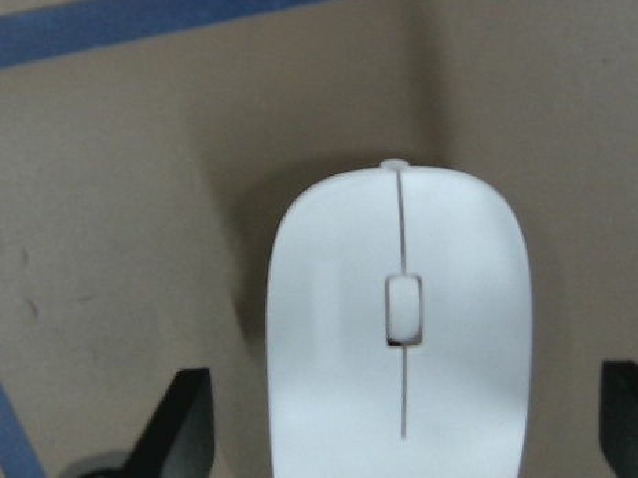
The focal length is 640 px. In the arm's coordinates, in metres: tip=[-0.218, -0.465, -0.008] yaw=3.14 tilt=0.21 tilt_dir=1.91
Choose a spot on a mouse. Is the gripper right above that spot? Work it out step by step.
Mouse: at (399, 289)
Going straight down, the gripper lands at: (401, 378)
Offset right in the picture ≈ -0.003 m
Offset up in the picture ≈ 0.035 m
Picture right, in the arm's axes = (cos(yaw), sin(yaw)) = (cos(3.14), sin(3.14)) = (-1.000, 0.002)
Picture up, in the arm's axes = (-sin(yaw), cos(yaw)) = (-0.002, -1.000)
Move = offset right * picture right + offset up * picture up = -0.003 * (-1.000, 0.002) + 0.035 * (-0.002, -1.000) = (0.003, -0.035) m
Target = tip + move = (-0.218, -0.465) + (0.003, -0.035) = (-0.215, -0.500) m
Length of the move = sqrt(0.003^2 + (-0.035)^2) = 0.035 m
Lined up (within 0.02 m)? 0.035 >= 0.02, so no
